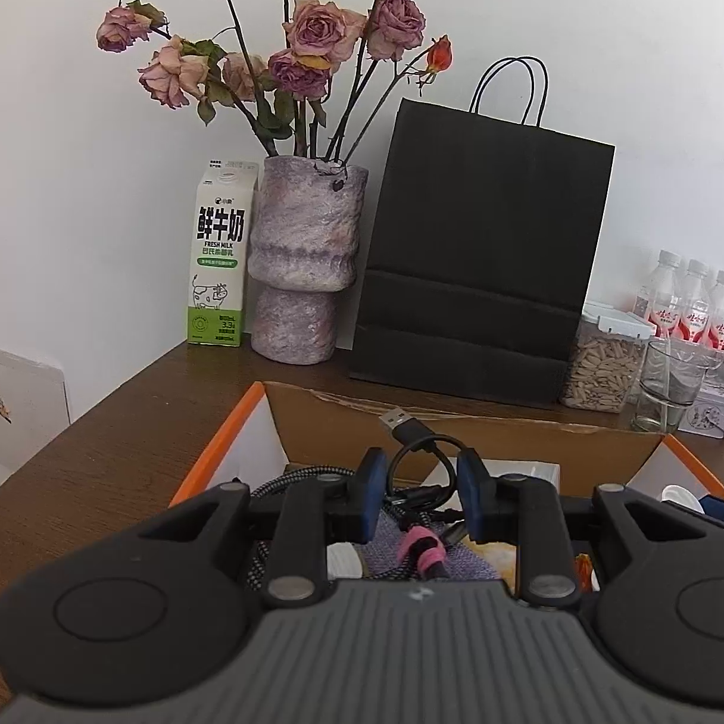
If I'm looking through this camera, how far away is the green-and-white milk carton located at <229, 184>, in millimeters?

About 475 millimeters.

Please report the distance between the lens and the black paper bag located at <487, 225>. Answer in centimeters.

The black paper bag located at <487, 225> sits about 47.9 centimeters away.

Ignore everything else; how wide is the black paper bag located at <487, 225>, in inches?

The black paper bag located at <487, 225>: about 9.8 inches.

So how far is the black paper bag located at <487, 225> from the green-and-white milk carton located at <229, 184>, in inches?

~12.2 inches

